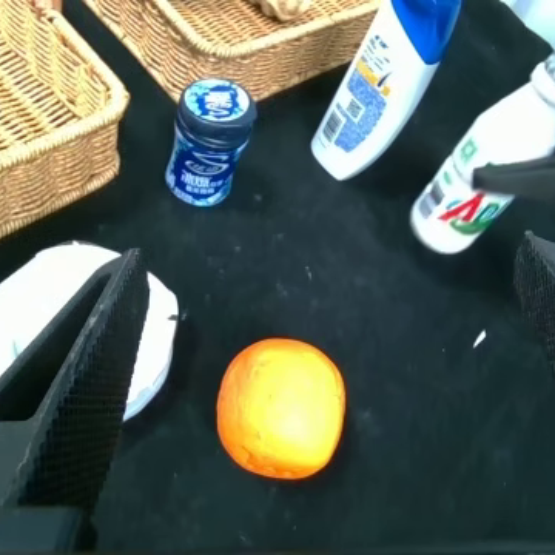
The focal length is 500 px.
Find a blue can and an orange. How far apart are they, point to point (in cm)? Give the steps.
Blue can: at (216, 107), depth ≈ 31.2 cm
Orange: at (281, 393), depth ≈ 25.3 cm
Difference across the image ≈ 17.1 cm
Depth difference = 31.2 - 25.3 = 5.9 cm
Distance = sqrt(difference across the image^2 + depth difference^2) = sqrt(17.1^2 + 5.9^2) = 18.1 cm
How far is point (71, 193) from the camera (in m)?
0.333
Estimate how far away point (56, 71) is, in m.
0.341
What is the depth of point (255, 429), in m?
0.249
